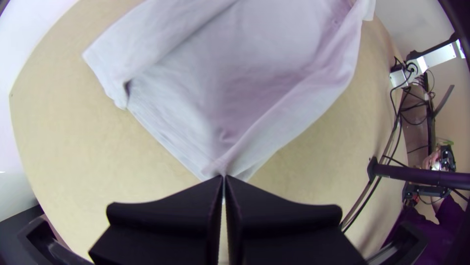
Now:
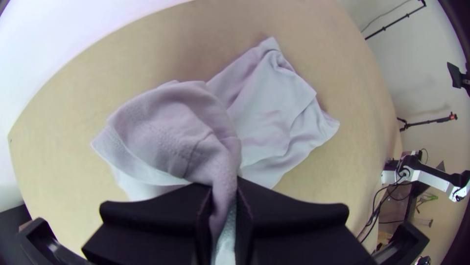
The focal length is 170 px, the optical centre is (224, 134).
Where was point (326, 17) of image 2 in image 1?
out of view
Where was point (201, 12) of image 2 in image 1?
out of view
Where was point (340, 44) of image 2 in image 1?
out of view
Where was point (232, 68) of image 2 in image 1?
out of view
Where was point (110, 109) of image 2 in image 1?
[106, 14]
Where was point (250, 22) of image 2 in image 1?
out of view
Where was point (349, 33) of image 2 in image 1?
out of view
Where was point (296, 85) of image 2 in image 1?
out of view
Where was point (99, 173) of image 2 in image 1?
[89, 63]
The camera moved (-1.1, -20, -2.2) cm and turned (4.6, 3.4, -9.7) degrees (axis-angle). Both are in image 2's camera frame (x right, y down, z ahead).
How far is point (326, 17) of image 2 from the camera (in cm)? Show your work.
Same point in image 1: out of view, so can't triangulate
Depth ≈ 36.3 cm
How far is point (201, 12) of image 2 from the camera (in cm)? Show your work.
Same point in image 1: out of view, so can't triangulate
Depth ≈ 26.8 cm
